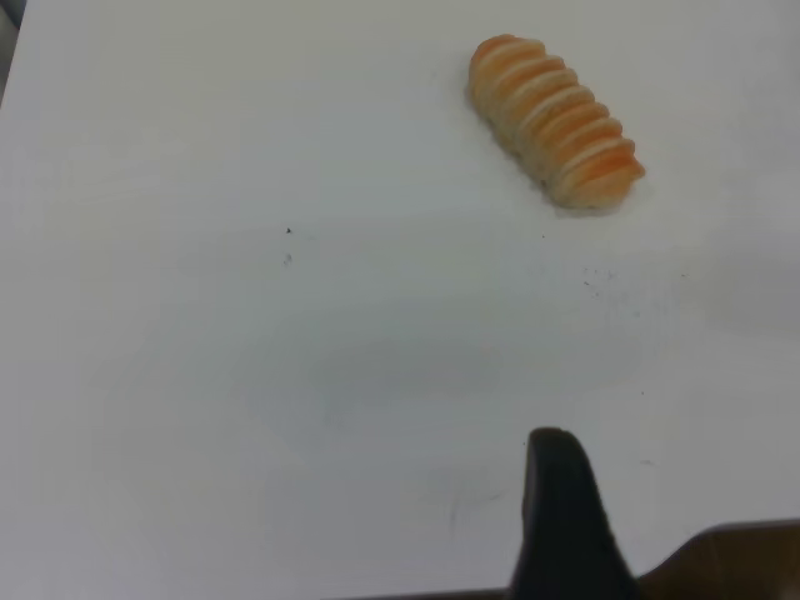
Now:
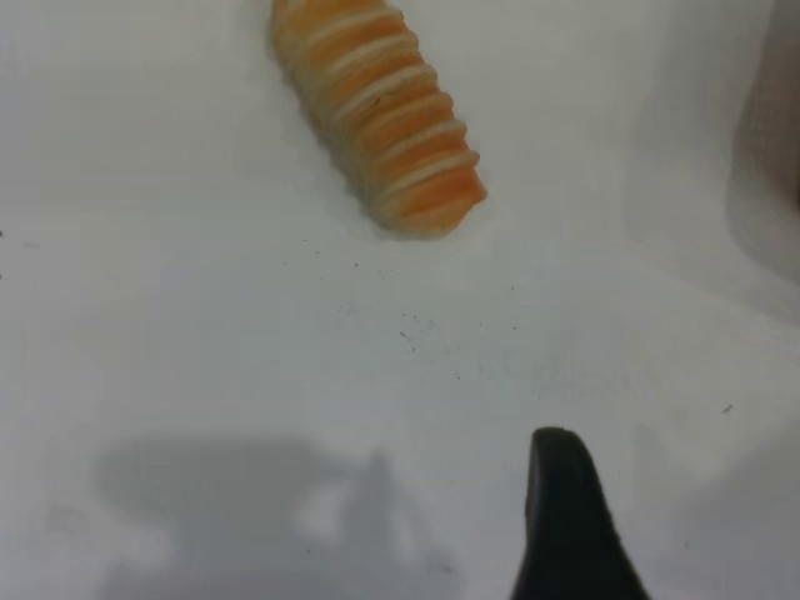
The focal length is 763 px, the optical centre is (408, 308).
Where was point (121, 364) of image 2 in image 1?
[383, 311]
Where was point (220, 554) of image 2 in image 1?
[466, 434]
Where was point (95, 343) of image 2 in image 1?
[365, 299]
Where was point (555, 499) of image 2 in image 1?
on the gripper
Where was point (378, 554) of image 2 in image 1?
[590, 434]
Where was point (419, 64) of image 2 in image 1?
[579, 86]
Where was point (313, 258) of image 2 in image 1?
[511, 235]
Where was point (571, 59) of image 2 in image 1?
[696, 89]
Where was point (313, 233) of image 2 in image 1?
[510, 219]
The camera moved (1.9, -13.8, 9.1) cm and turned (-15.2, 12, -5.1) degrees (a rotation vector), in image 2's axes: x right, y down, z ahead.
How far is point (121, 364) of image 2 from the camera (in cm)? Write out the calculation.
Match in image 1: (383, 311)
Lens distortion: small
Without the rotation = (383, 311) rotated by (15.2, -12, 5.1) degrees = (224, 90)
Disparity in y = 90 - 364 = -274 px
Pixels from centre = 90 - 308 = -218 px
Depth = (focal length * move down - pixels from centre * move ahead) / disparity = (763 * (-13.8) - (-218) * 9.1) / (-274) = (-10529.4 - (-1983.8)) / (-274) = -8545.6 / (-274) = 31.2 cm
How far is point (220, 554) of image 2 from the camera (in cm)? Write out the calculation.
Match in image 1: (466, 434)
Lens distortion: small
Without the rotation = (466, 434) rotated by (15.2, -12, 5.1) degrees = (303, 227)
Disparity in y = 227 - 554 = -327 px
Pixels from centre = 227 - 308 = -81 px
Depth = (focal length * move down - pixels from centre * move ahead) / disparity = (763 * (-13.8) - (-81) * 9.1) / (-327) = (-10529.4 - (-737.1)) / (-327) = -9792.3 / (-327) = 29.9 cm
